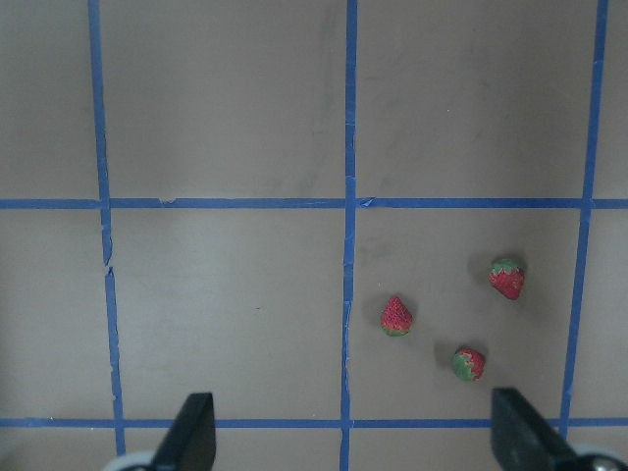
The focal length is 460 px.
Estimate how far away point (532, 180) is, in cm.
45.0
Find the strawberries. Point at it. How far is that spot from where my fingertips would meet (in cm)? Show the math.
Where the fingertips would meet: at (349, 401), depth ≈ 16.0 cm
Strawberries: at (396, 316), depth ≈ 44.6 cm
Forward = object depth - fingertip depth = 44.6 - 16.0 = 28.6 cm
Right of the fingertips ≈ 6.8 cm
Down from the fingertips ≈ 2.0 cm
Total distance = sqrt(forward^2 + right^2 + down^2) = sqrt(28.6^2 + 6.8^2 + 2.0^2) = 29.5 cm
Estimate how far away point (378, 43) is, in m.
0.43
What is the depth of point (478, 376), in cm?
46.0
